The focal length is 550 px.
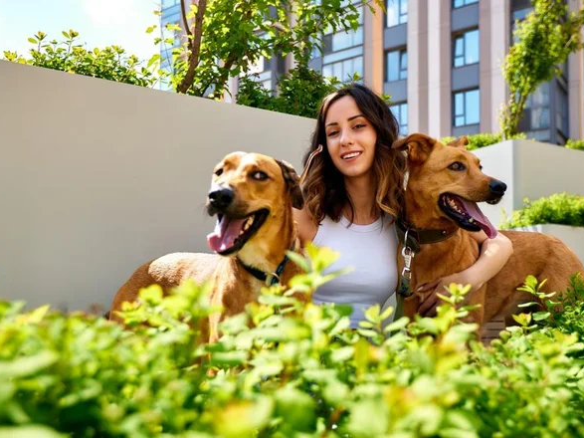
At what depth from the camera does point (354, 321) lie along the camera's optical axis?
10.8 feet

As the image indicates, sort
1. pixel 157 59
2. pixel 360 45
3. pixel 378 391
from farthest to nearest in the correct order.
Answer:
pixel 360 45, pixel 157 59, pixel 378 391

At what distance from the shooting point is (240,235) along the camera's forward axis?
257 cm

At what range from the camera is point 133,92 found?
3303mm

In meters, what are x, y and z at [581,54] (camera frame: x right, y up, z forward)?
(11.76, 6.69, 22.52)

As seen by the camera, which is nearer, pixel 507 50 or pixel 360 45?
pixel 507 50

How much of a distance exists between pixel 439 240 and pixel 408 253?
206 mm

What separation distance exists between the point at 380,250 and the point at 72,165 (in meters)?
1.86

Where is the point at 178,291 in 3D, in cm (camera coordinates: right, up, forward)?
(-18, -11, 87)

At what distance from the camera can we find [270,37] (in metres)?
5.37

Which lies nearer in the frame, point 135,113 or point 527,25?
point 135,113

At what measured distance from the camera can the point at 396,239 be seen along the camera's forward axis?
351cm

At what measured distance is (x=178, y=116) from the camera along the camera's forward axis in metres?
3.46

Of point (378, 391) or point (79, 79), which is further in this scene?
point (79, 79)

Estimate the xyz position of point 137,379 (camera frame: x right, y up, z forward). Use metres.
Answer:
(-0.24, -0.25, 0.85)

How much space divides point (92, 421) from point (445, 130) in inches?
817

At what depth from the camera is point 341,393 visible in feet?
2.51

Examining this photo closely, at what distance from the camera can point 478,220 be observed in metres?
3.13

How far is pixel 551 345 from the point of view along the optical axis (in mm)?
1000

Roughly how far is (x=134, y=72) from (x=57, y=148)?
6.60ft

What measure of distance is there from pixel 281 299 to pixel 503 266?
3.02m

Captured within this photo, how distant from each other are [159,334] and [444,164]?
270 cm

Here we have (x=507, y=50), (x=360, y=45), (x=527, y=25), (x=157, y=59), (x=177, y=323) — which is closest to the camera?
(x=177, y=323)
